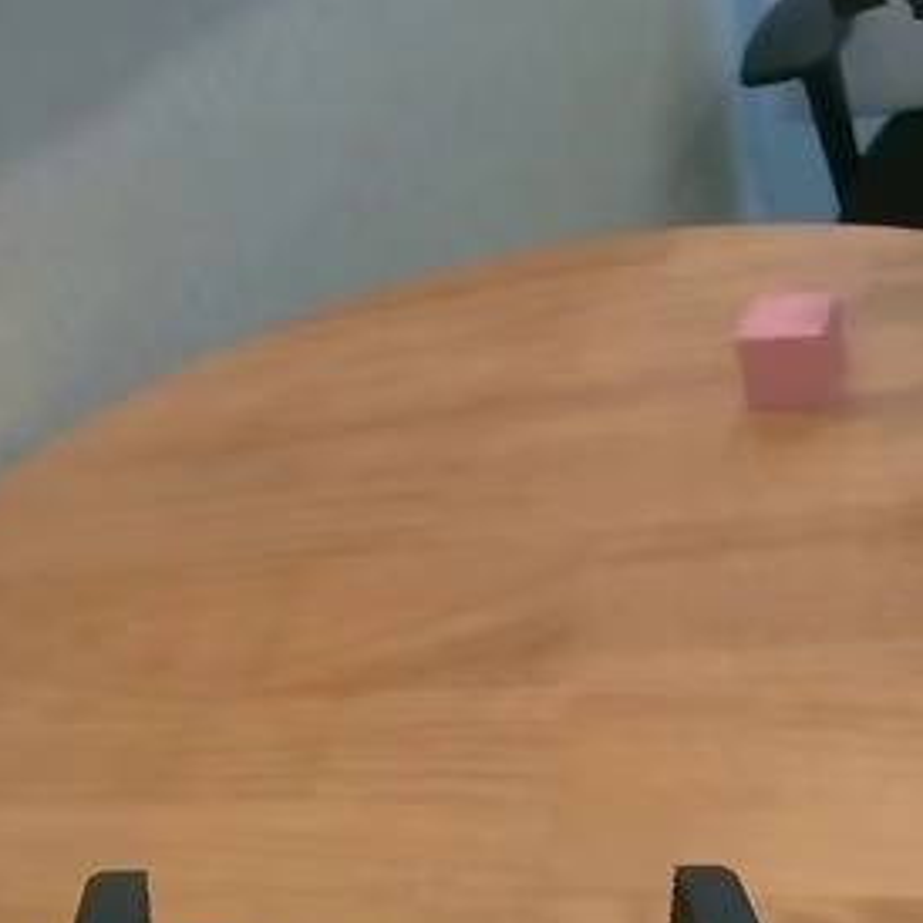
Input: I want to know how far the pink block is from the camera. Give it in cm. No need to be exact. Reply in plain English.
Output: The pink block has a depth from the camera of 46 cm.
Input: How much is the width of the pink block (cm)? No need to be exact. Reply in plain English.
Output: The true width of the pink block is 4 cm.
